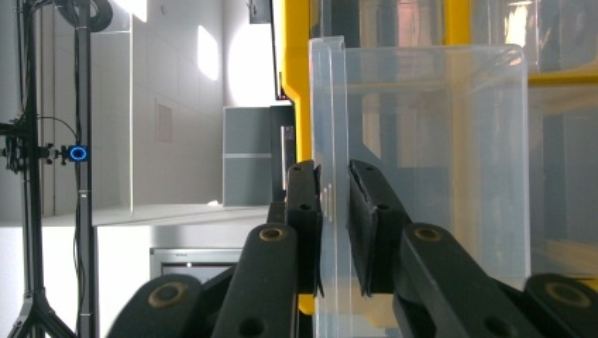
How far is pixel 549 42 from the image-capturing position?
179mm

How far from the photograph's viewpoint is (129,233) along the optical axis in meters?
1.442

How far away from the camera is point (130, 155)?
222.6 centimetres

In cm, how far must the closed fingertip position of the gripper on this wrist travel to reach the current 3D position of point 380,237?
3.9

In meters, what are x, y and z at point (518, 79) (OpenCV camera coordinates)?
(0.069, -0.028, 0.094)

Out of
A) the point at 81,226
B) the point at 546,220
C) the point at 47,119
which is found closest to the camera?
the point at 546,220

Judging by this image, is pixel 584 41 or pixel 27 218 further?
pixel 27 218

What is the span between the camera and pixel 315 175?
0.307 feet

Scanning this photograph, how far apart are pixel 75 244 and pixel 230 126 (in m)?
1.111

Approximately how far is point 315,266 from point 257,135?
6.664 feet

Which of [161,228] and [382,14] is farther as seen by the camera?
[161,228]

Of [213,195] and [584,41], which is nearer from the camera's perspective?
[584,41]

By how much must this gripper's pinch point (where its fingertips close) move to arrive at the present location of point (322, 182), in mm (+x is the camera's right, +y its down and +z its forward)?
(-4, -2, -21)

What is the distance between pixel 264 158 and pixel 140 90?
134.7 cm

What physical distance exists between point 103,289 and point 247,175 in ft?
3.323

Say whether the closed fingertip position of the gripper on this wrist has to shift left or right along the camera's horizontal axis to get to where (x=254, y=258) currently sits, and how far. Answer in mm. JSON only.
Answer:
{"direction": "left", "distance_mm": 20}

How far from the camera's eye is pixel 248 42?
367.1cm

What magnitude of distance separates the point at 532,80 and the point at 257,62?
372.8 cm

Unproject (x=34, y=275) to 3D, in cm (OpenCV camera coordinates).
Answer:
(-99.5, 40.4, 114.2)

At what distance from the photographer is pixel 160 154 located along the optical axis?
2.717 m

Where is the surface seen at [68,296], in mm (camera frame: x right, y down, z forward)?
(-1091, 609, 1435)

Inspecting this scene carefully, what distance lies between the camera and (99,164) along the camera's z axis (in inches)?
83.91

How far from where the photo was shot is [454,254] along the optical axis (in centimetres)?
6.5

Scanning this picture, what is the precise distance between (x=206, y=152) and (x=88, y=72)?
1966 mm

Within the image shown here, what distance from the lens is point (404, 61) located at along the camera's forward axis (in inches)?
3.91

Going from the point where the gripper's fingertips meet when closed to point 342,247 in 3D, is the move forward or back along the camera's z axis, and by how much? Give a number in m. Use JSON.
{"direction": "back", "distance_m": 0.023}

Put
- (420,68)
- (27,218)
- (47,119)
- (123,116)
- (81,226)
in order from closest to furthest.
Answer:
(420,68), (27,218), (81,226), (47,119), (123,116)
